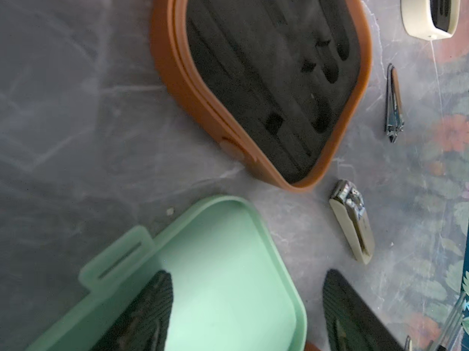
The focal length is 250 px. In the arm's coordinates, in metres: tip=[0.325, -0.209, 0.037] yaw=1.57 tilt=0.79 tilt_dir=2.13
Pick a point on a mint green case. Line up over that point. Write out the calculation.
Mint green case: at (237, 314)
Where the gripper would land: (216, 255)
Error right in the picture ≈ 0.013 m
Error up in the picture ≈ -0.034 m
Picture right, in the arm's axes = (cos(yaw), sin(yaw)) = (cos(1.57), sin(1.57)) = (0.001, 1.000)
Picture up, in the arm's axes = (-sin(yaw), cos(yaw)) = (-1.000, 0.001)
Move = error right · picture right + error up · picture up = 0.013 · (0.001, 1.000) + (-0.034) · (-1.000, 0.001) = (0.034, 0.013) m
Target = tip + move = (0.325, -0.209) + (0.034, 0.013) = (0.359, -0.196) m
Length of the move = √(0.034² + 0.013²) = 0.036 m
Already lined up (within 0.02 m)? 0.036 ≥ 0.02, so no
